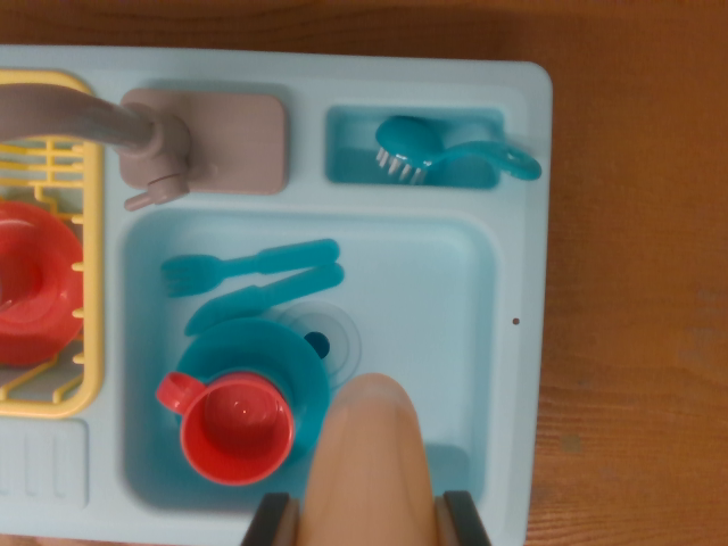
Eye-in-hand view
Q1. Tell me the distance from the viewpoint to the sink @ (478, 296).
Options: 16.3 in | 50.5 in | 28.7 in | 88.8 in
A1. 16.3 in

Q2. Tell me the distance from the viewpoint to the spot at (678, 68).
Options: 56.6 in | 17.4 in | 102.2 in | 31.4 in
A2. 17.4 in

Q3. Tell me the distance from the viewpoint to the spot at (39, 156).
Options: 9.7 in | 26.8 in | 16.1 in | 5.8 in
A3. 16.1 in

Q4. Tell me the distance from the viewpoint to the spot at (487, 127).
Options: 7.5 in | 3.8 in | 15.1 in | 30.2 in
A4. 15.1 in

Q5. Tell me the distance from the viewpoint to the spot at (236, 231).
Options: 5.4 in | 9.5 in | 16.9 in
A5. 16.9 in

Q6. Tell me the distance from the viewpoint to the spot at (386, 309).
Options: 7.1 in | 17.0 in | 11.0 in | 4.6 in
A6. 17.0 in

